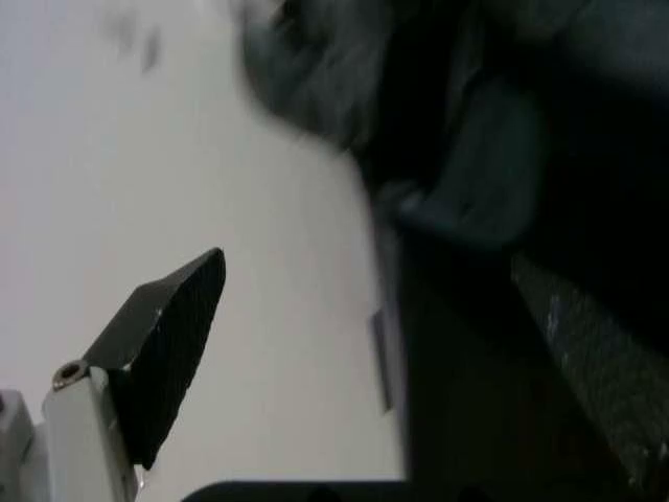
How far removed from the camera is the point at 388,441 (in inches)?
10.78

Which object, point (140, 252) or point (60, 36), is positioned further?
point (140, 252)

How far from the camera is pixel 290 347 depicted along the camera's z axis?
242 millimetres

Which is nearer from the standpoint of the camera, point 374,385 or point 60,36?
point 60,36

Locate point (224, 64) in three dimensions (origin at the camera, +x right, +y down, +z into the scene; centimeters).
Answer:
(-5.2, -6.9, 16.4)

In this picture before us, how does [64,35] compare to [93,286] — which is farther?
[93,286]

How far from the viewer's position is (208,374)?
0.27 metres

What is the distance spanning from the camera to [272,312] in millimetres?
229

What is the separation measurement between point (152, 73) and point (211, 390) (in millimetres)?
185

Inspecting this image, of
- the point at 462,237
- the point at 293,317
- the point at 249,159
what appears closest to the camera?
the point at 462,237

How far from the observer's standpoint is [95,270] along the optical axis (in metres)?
0.24

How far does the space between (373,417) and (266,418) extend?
0.09 meters

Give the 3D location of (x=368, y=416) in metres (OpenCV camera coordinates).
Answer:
(0.029, 0.095, 0.264)

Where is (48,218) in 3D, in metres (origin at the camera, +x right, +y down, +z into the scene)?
(-0.185, -0.017, 0.221)

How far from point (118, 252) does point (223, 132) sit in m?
0.11

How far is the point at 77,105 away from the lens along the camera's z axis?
18.4 cm

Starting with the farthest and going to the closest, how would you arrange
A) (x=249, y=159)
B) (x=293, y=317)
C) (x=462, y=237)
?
(x=293, y=317)
(x=249, y=159)
(x=462, y=237)

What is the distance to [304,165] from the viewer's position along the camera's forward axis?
18.1 centimetres

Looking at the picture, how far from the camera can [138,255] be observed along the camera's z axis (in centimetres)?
22.4

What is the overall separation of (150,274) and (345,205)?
0.461ft

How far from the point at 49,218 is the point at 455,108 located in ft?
0.82

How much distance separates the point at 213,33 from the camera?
6.25 inches

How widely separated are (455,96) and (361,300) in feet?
0.38
